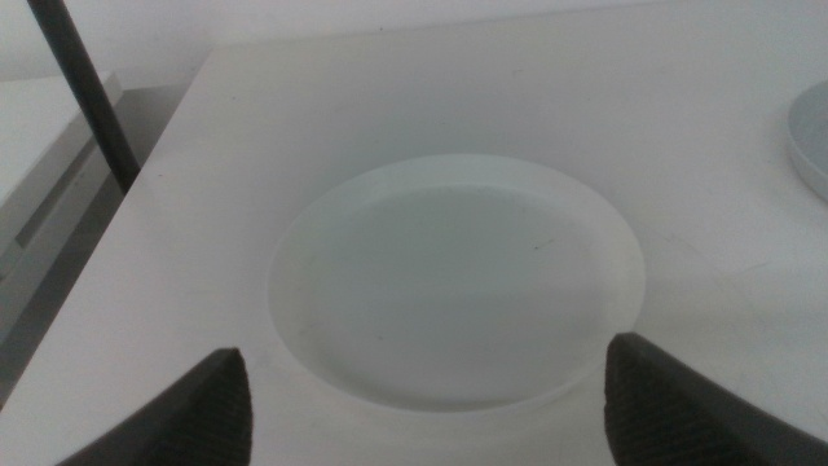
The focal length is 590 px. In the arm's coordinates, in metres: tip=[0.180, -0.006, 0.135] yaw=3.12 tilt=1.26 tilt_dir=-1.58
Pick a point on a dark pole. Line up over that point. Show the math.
Dark pole: pixel (93, 109)
Spot straight below the gripper: below the image
Error right in the image ≈ -0.218 m
Error up in the image ≈ 0.285 m
Image right, in the arm's axes = (cos(yaw), sin(yaw)) = (cos(3.12), sin(3.12)) = (-1.000, 0.022)
Image up, in the arm's axes = (-sin(yaw), cos(yaw)) = (-0.022, -1.000)
Move = error right * image right + error up * image up = -0.218 * (-1.000, 0.022) + 0.285 * (-0.022, -1.000) = (0.212, -0.290) m
Target = tip + move = (0.180, -0.006) + (0.212, -0.290) = (0.392, -0.296) m
Distance to move = sqrt(0.212^2 + (-0.290)^2) = 0.359 m
Lined up already (within 0.02 m)? 0.359 >= 0.02, so no
